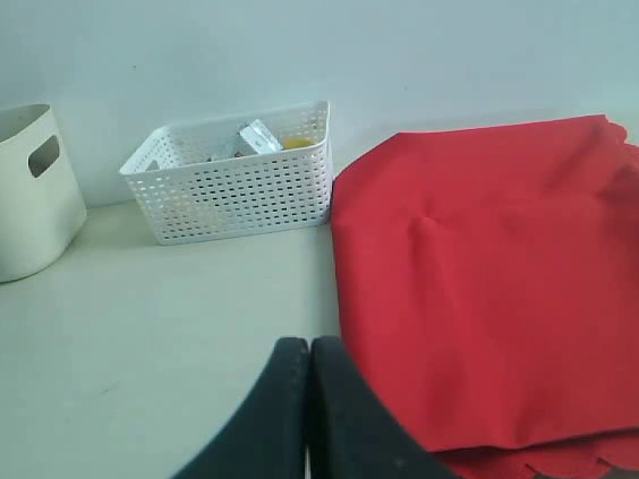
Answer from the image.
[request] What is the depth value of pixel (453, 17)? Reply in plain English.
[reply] The depth is 613 millimeters.
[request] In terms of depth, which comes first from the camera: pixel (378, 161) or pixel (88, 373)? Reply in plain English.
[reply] pixel (88, 373)
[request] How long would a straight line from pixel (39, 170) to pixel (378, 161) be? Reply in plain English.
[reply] Best guess: 365 millimeters.
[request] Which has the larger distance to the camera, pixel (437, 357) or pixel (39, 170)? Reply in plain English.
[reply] Pixel (39, 170) is more distant.
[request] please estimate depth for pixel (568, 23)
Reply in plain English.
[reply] Roughly 619 millimeters.
